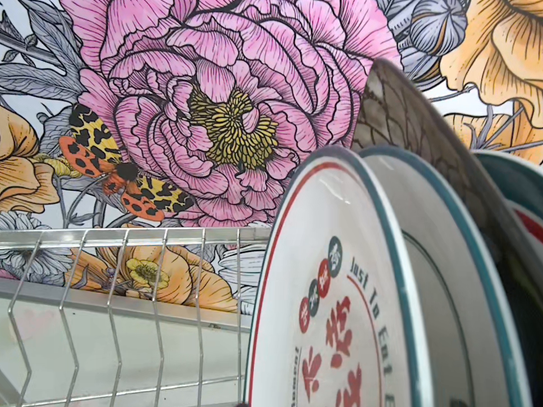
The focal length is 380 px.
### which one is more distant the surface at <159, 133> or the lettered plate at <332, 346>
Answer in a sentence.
Of the surface at <159, 133> and the lettered plate at <332, 346>, the camera is farther from the surface at <159, 133>.

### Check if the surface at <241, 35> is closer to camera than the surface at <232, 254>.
yep

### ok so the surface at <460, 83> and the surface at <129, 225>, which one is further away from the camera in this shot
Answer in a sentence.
In terms of distance to the camera, between the surface at <460, 83> and the surface at <129, 225> the larger belongs to the surface at <129, 225>.

